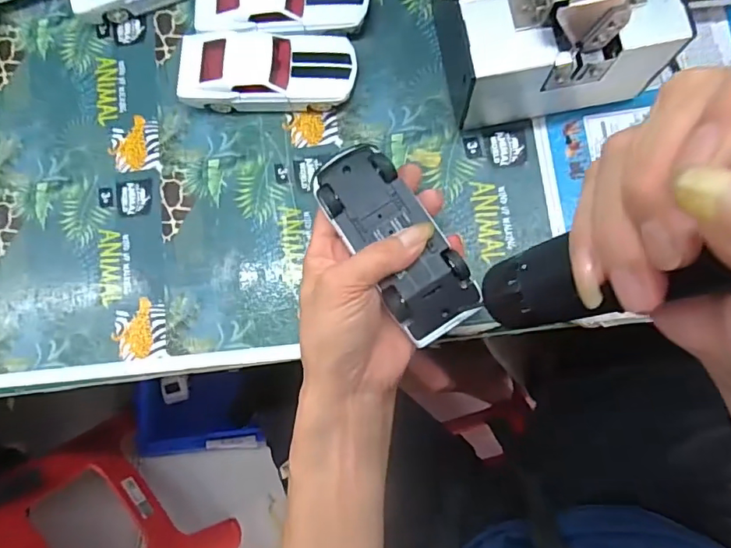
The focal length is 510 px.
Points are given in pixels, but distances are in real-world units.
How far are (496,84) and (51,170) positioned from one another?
35.0 centimetres

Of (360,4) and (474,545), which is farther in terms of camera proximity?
(474,545)

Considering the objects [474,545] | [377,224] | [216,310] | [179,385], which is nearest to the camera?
[377,224]

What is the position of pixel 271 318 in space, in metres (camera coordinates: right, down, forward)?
(-0.068, 0.032, 0.366)

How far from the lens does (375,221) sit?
31.3cm

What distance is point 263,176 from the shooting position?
1.240 feet

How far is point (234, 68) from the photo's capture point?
35.3 centimetres

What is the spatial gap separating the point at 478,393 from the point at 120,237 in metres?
0.717

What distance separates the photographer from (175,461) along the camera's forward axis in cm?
101.7

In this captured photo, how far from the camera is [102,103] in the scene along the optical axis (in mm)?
393

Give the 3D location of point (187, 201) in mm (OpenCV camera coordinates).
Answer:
(-136, -56, 380)

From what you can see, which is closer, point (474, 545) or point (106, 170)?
point (106, 170)

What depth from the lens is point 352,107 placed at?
38.0 cm

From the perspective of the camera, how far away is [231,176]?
14.96 inches

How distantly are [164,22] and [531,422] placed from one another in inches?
20.23

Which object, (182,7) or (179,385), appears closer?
(182,7)

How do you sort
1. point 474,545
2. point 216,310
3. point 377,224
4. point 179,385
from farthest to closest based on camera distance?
point 179,385
point 474,545
point 216,310
point 377,224

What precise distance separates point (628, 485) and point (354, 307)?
364 millimetres

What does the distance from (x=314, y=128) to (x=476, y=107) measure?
0.121 metres

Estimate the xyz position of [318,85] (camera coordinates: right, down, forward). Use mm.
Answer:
(-34, -136, 360)

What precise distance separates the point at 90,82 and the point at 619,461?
57.1 centimetres

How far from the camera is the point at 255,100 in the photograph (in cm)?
36.2

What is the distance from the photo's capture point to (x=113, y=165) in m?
0.386
